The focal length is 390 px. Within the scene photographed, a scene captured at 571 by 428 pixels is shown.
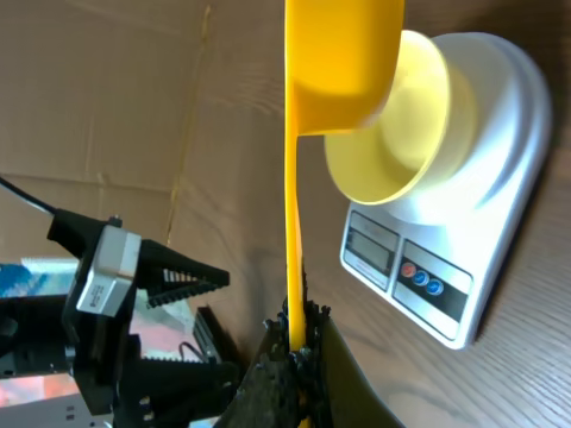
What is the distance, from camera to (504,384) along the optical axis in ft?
0.847

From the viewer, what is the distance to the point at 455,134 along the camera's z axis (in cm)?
22.9

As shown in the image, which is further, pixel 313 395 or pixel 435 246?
pixel 435 246

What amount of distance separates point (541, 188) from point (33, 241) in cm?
101.2

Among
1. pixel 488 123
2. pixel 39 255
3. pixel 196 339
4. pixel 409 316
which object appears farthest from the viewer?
pixel 39 255

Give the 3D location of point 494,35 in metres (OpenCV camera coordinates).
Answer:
(0.157, -0.134, 0.284)

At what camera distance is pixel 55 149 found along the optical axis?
33.38 inches

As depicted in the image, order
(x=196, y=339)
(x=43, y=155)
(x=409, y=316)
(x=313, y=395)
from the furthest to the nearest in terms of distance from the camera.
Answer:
(x=43, y=155) > (x=196, y=339) > (x=409, y=316) > (x=313, y=395)

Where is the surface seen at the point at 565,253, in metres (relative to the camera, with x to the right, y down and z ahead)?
(0.173, 0.025, 0.233)

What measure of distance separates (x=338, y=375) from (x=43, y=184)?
97.0 cm

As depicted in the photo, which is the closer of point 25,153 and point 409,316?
point 409,316

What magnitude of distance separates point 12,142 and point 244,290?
0.607m

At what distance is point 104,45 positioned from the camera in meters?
0.824

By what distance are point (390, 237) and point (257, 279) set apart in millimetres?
294

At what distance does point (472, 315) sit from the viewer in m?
0.266

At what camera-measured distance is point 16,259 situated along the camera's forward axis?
91.2 centimetres

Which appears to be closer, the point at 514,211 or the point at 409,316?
the point at 514,211

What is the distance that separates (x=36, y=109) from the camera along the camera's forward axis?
80.9 cm

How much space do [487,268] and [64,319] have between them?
27.5cm

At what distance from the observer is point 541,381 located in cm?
23.9

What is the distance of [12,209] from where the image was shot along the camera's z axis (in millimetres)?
866

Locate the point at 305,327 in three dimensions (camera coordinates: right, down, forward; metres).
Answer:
(0.004, 0.024, 0.083)

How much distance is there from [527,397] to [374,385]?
14.3cm
